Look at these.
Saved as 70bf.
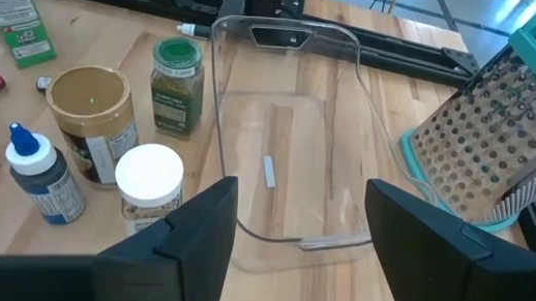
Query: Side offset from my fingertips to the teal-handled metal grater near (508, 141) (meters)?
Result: 0.211 meters right
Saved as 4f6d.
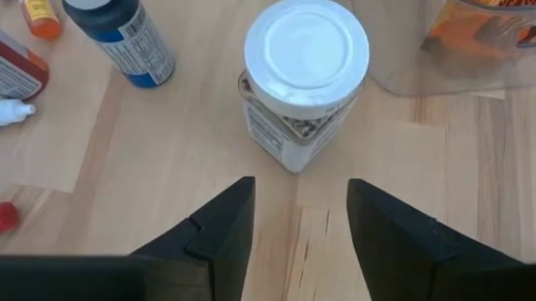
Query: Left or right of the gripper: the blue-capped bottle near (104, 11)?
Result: left
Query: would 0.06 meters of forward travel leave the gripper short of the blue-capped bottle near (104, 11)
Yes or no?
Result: yes
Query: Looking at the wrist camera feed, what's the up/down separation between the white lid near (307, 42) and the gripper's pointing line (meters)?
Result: 0.043 meters up
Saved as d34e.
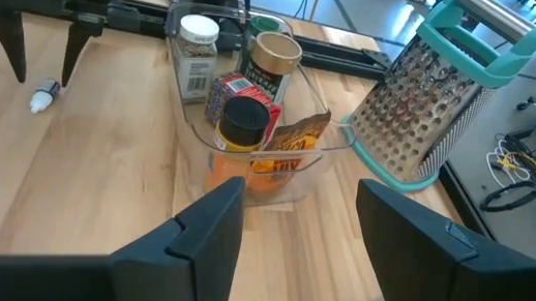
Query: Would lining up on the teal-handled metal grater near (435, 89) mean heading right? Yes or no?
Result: yes
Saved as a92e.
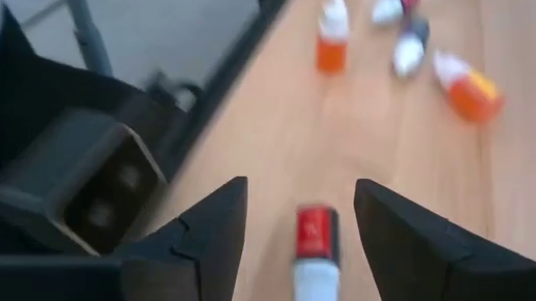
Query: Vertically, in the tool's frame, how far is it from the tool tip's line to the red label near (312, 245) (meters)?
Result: 0.031 meters down
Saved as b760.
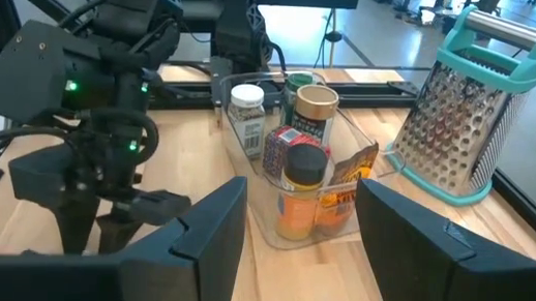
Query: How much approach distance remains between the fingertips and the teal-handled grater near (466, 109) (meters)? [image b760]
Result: approx. 0.326 meters
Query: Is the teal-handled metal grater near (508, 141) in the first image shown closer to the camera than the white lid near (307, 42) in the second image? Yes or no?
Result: no
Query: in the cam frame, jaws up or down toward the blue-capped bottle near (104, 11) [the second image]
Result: up
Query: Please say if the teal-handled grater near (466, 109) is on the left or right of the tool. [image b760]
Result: right
